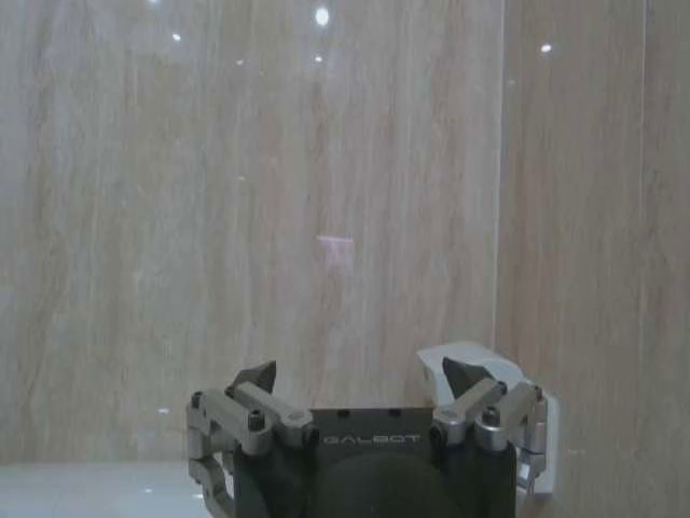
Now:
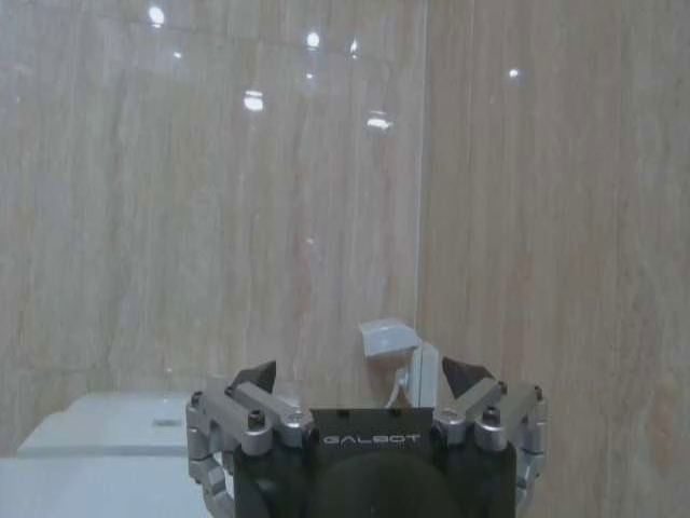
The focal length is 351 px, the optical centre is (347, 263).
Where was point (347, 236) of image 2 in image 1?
[395, 217]
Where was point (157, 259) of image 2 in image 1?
[109, 251]
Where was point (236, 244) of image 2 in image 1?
[229, 228]
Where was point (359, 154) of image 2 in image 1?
[411, 96]
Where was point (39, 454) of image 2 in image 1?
out of view
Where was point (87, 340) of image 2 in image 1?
out of view
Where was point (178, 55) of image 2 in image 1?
out of view
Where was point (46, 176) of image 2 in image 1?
out of view
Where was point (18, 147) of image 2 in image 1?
out of view
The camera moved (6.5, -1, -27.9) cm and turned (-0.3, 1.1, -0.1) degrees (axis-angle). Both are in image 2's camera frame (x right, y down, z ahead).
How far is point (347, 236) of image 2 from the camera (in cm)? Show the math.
In image 1: (395, 217)
Lens distortion: small, but non-square pixels can throw off triangulation
Depth by eye ≈ 84.2 cm
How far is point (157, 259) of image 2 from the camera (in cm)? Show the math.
In image 1: (109, 251)
Lens distortion: small
Without the rotation = (109, 251) rotated by (0.3, -1.1, 0.1) degrees = (99, 249)
Parallax in x = 99 - 157 = -58 px
Pixels from centre = 99 - 347 = -248 px
Depth = (focal length × move right - pixels from centre × move ahead) / parallax = (351 × 6.5 - (-248) × (-27.9)) / (-58) = (2281.5 - 6919.2) / (-58) = -4637.7 / (-58) = 80.0 cm
